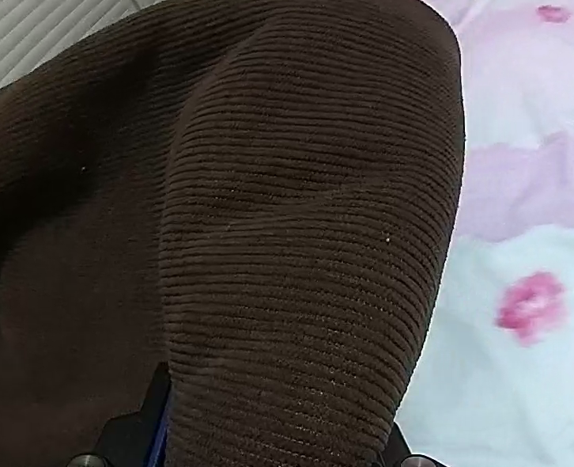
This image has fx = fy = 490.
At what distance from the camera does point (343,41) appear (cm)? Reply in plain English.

The distance between the lens and point (343,41) is 10.8cm.

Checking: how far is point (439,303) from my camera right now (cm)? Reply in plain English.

Along the camera's viewing axis, point (439,303) is 41.9cm out.

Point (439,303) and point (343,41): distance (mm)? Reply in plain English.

The direct distance between point (439,303) and point (343,41) works out to 351mm.

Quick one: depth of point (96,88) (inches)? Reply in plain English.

Along the camera's viewing axis, point (96,88) is 5.2in out.

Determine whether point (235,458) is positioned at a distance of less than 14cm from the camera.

yes

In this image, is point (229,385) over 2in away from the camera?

yes

